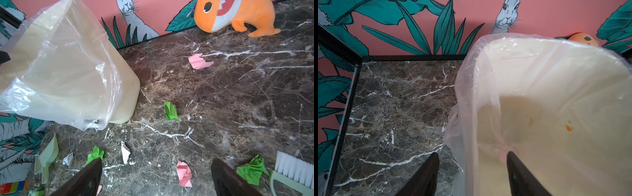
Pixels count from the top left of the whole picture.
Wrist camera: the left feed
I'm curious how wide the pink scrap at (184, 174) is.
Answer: about 0.033 meters
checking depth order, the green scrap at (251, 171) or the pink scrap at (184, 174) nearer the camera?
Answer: the green scrap
